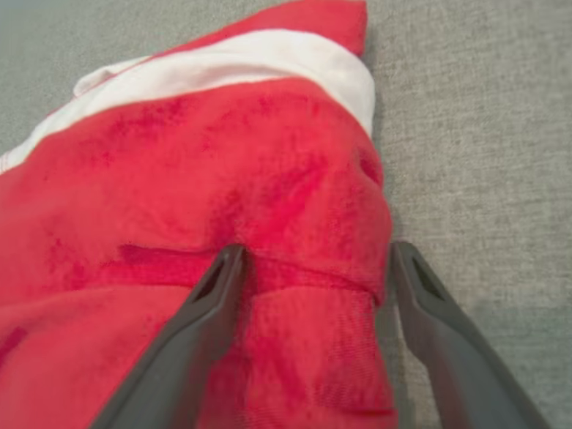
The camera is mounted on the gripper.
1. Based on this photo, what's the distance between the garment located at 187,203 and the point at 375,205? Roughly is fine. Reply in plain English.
Just about 0.06 metres.
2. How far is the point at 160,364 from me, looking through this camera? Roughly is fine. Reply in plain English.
0.07 metres or so.
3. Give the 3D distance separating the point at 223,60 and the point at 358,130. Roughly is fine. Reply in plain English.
Looks like 0.05 metres.
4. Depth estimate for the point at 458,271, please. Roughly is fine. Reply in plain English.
It's about 0.10 metres away.
